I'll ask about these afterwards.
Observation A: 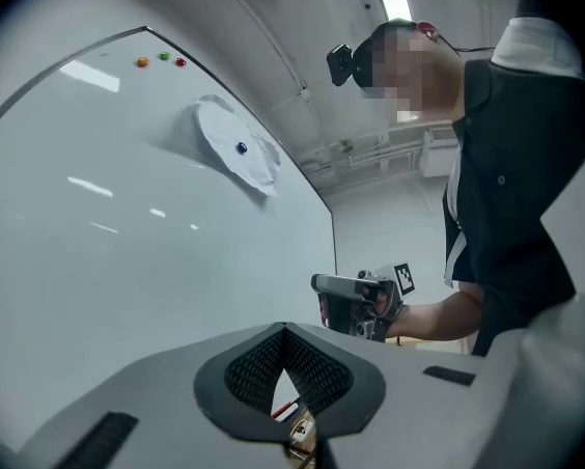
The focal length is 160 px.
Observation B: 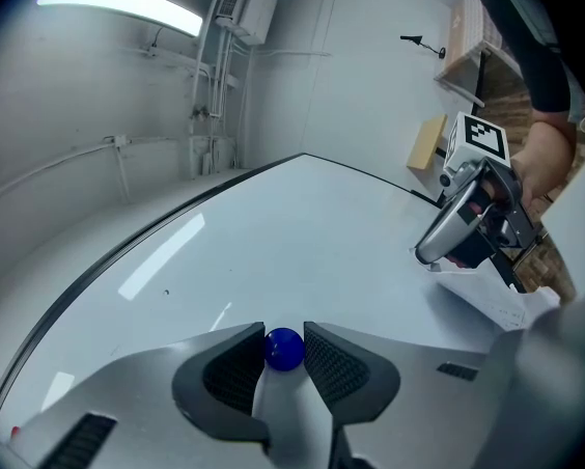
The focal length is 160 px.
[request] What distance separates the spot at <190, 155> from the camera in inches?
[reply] 57.1
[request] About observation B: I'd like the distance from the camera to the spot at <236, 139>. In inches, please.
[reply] 84.6
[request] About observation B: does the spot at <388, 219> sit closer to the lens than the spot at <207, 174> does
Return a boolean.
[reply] true
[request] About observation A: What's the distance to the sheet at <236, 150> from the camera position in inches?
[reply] 14.0
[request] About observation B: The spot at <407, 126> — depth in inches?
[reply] 61.2
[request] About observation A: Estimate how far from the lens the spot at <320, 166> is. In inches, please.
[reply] 94.7
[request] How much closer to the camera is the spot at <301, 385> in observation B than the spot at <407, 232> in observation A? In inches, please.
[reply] 79.0
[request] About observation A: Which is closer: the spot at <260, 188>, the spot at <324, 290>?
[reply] spot at <324, 290>
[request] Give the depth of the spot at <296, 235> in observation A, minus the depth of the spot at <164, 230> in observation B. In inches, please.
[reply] 14.6
